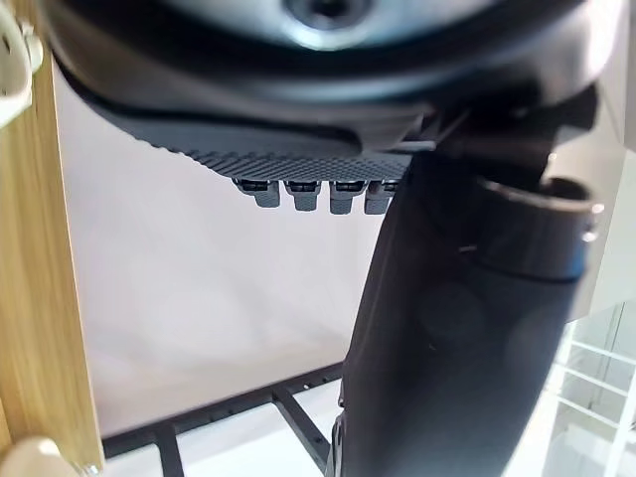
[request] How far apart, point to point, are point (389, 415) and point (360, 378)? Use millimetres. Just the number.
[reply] 9
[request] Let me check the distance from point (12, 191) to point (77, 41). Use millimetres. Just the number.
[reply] 326
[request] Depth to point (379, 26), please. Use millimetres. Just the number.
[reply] 39
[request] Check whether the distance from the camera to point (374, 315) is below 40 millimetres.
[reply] no
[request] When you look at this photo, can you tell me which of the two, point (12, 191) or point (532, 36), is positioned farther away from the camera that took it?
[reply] point (12, 191)
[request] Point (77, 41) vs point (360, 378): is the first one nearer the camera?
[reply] yes
